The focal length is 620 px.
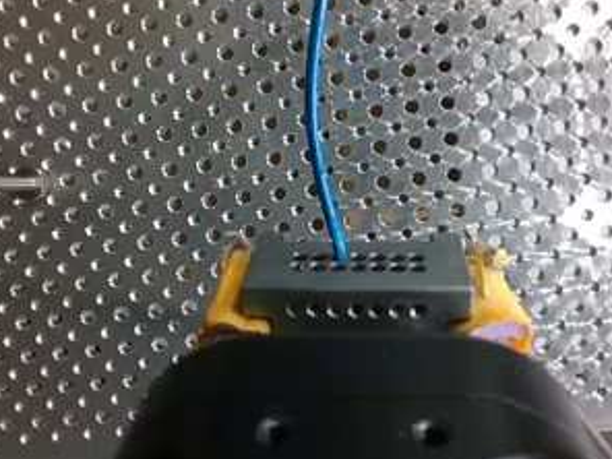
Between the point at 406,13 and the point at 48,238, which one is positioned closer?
the point at 406,13

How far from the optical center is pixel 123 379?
378mm

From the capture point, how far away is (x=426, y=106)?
340mm

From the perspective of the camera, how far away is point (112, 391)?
379 mm

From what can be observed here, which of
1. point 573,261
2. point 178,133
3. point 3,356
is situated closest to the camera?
point 573,261

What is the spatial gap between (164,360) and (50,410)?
2.99 inches

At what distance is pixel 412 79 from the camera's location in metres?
0.340

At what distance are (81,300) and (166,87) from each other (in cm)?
13.4

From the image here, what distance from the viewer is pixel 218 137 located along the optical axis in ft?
1.171

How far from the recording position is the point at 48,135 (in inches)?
14.55

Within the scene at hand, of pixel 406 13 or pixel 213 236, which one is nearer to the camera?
pixel 406 13

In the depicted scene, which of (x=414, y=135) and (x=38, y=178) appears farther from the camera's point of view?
(x=38, y=178)

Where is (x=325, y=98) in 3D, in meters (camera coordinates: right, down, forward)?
(0.011, -0.074, 0.350)

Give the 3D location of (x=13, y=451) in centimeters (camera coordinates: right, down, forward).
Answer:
(-17.6, 13.5, 39.1)

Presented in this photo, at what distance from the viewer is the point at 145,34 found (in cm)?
35.7

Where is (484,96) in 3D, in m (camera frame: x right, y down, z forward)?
(0.099, -0.074, 0.337)

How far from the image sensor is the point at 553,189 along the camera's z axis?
335mm

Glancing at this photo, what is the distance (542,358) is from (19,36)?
1.144 ft

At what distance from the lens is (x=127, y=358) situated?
376 millimetres

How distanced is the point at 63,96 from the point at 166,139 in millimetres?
62

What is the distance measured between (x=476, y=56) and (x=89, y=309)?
26.5 cm

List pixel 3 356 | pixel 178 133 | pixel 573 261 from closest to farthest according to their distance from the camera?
pixel 573 261
pixel 178 133
pixel 3 356

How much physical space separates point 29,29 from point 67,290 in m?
0.150
